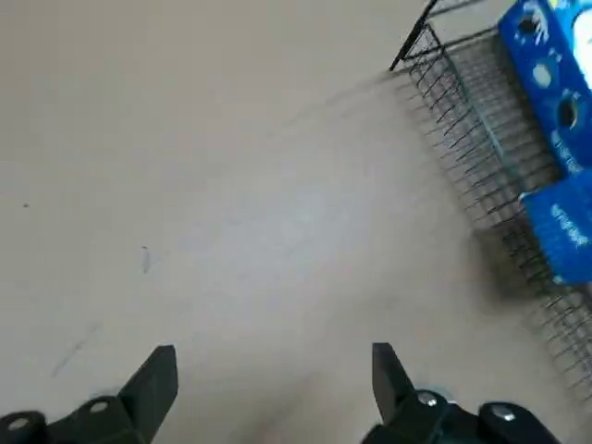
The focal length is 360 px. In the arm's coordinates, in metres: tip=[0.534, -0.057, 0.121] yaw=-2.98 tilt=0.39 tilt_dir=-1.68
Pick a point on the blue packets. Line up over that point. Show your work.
Blue packets: pixel (554, 92)
Spot straight below the gripper: (270, 336)
Gap right in the picture ≈ 0.240 m
Gap up in the picture ≈ 0.198 m
Picture right, in the arm's axes = (cos(yaw), sin(yaw)) = (cos(-2.98), sin(-2.98)) = (-0.987, -0.161)
Picture up, in the arm's axes = (-sin(yaw), cos(yaw)) = (0.161, -0.987)
Move = gap right * picture right + gap up * picture up = 0.240 * (-0.987, -0.161) + 0.198 * (0.161, -0.987) = (-0.205, -0.234) m
Target = tip + move = (0.534, -0.057) + (-0.205, -0.234) = (0.329, -0.291) m
Length of the move = sqrt((-0.205)^2 + (-0.234)^2) = 0.311 m
Lined up already (within 0.02 m)? 0.311 >= 0.02, so no
